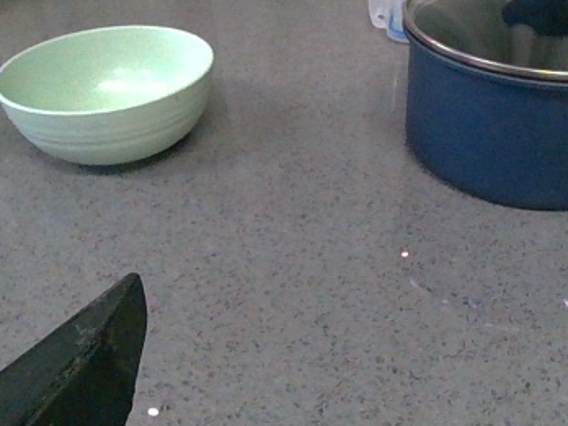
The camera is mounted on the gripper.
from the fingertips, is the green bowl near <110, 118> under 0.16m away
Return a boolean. false
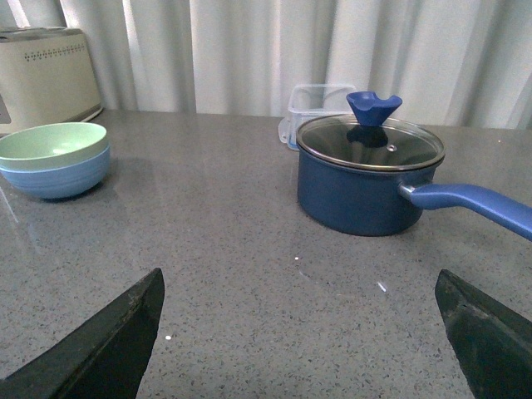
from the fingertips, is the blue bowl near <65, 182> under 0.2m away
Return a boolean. false
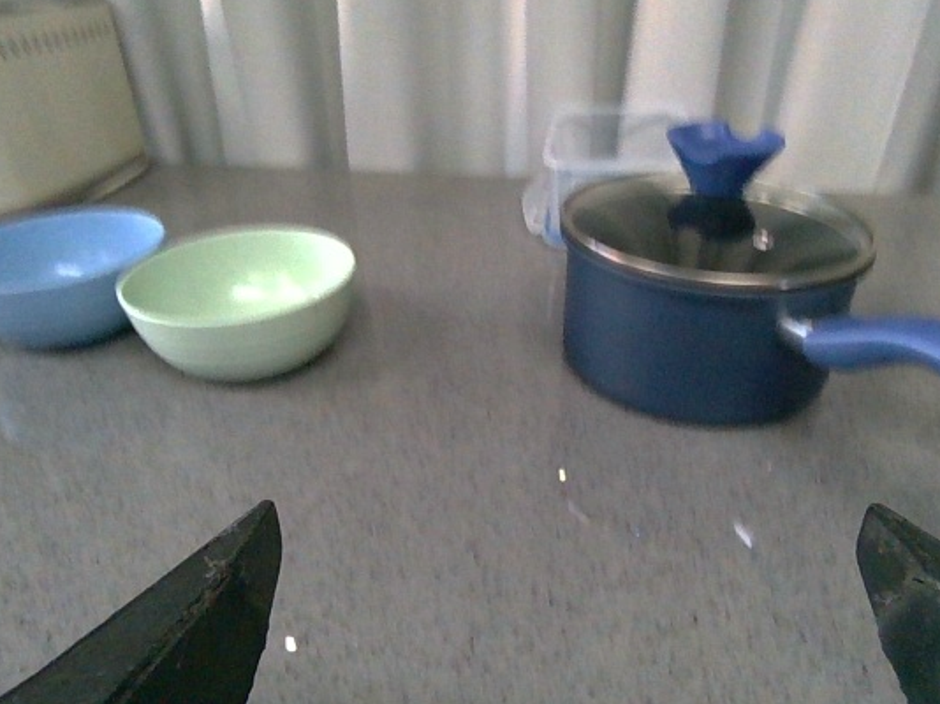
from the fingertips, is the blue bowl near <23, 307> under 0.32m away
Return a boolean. false
